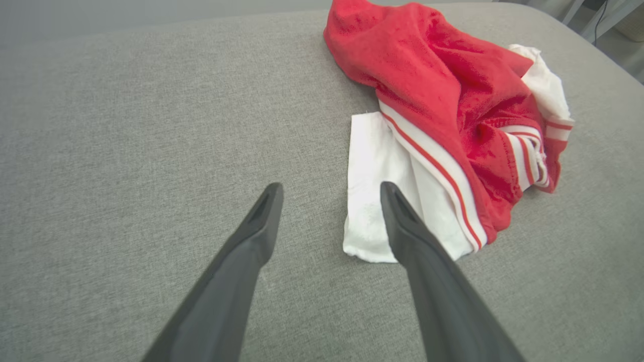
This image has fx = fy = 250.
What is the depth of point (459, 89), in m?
0.190
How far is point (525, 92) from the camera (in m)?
0.196
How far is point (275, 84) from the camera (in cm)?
23.1
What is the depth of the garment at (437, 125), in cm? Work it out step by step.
Actual size ≈ 18.1 cm
Endpoints: (351, 133), (568, 113)
Size in pixels = √((568 - 351)² + (133 - 113)²) = 218 px
Depth = focal length · actual size / size in pixels = 250 · 18.1 / 218 = 20.8 cm
